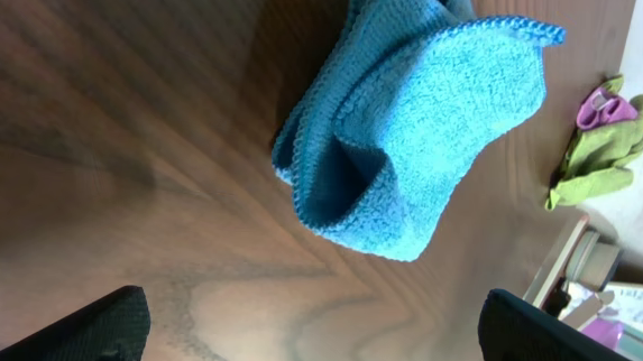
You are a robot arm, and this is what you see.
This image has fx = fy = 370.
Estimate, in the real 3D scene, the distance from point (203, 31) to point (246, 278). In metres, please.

0.110 m

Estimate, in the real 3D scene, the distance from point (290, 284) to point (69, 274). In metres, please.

0.110 m

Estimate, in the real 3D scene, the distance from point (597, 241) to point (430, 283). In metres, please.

1.251 m

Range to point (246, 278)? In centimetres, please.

17.2 cm

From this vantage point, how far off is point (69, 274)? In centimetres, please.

11.3 cm

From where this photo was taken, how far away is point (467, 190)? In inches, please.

13.0 in

